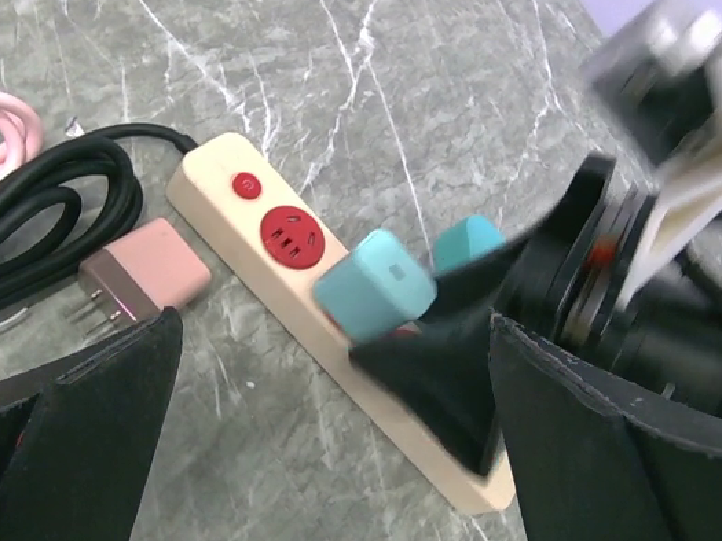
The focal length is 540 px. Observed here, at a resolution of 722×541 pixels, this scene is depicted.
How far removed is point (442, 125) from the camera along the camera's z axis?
0.422m

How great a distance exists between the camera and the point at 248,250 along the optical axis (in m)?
0.272

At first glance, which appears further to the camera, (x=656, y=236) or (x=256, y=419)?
(x=256, y=419)

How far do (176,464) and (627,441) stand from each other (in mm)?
217

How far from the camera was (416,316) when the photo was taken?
9.91 inches

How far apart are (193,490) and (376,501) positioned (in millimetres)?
96

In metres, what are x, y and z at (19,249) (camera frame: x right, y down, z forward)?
(-0.154, -0.010, 0.239)

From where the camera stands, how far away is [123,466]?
11.4cm

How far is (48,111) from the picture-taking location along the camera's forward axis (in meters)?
0.270

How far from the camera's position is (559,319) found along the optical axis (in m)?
0.158

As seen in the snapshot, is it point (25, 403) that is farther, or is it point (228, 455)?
point (228, 455)

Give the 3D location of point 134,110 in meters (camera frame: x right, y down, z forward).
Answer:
(-0.126, -0.089, 0.294)

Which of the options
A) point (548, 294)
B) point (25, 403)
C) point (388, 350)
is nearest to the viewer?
point (25, 403)

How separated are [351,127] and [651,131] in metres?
0.250

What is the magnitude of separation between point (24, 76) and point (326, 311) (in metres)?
0.197

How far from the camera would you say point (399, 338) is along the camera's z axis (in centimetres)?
21.9

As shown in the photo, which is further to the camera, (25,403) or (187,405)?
(187,405)

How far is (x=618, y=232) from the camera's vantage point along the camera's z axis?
16.8cm

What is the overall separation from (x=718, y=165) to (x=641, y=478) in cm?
10.7

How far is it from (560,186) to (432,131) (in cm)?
13.8

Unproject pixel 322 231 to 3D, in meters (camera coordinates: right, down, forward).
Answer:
(-0.020, -0.021, 0.285)

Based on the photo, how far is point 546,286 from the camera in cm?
16.2

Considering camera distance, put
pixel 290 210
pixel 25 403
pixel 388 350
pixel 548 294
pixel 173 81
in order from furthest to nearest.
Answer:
pixel 173 81 > pixel 290 210 > pixel 388 350 > pixel 548 294 > pixel 25 403
